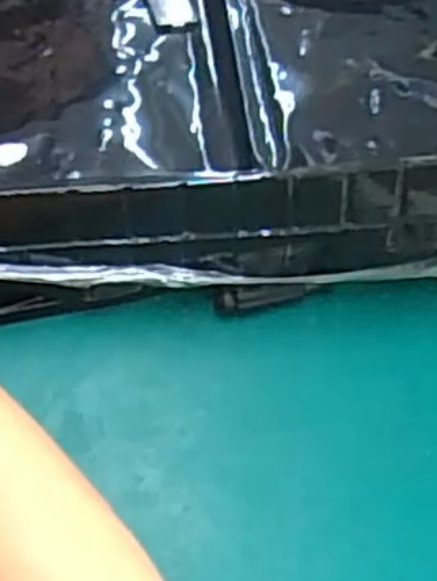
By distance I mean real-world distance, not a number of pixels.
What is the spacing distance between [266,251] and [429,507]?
0.13 metres

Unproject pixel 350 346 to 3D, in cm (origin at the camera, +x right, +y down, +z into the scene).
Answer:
(6.3, 2.7, 43.5)

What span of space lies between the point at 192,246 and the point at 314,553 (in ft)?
0.47

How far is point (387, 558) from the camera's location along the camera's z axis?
0.38 meters

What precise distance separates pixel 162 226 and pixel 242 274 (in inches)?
1.93

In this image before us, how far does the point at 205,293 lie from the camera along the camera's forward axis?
17.40 inches

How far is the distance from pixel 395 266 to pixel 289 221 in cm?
6.5

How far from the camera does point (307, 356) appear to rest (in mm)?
432

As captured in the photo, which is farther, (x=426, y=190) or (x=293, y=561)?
(x=426, y=190)

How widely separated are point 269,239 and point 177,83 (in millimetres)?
119

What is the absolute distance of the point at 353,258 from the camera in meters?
0.44

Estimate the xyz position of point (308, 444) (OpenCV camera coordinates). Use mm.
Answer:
(40, 68, 406)

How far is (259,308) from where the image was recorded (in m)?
0.45

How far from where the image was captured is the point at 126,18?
518 millimetres

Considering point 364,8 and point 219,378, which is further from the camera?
point 364,8

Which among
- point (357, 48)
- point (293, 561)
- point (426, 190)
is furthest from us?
point (357, 48)

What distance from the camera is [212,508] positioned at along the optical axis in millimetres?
388

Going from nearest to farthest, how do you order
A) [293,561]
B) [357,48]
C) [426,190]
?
[293,561], [426,190], [357,48]

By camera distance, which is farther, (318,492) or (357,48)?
(357,48)

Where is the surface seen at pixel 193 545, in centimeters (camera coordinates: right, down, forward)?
(-1.0, 10.5, 37.9)

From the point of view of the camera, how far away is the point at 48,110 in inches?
18.33

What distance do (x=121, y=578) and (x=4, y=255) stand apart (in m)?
0.17

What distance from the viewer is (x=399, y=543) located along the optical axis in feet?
1.27
